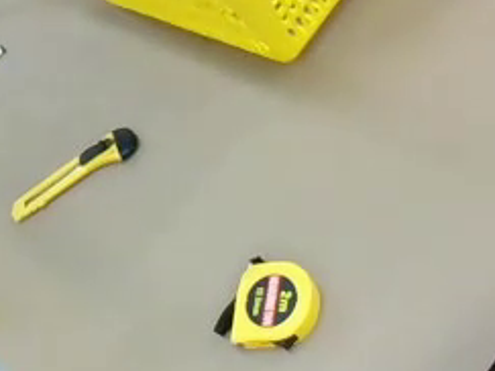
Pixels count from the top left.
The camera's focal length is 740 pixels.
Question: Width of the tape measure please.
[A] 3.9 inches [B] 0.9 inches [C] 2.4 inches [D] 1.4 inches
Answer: [C]

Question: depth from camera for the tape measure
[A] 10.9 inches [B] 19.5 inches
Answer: [B]

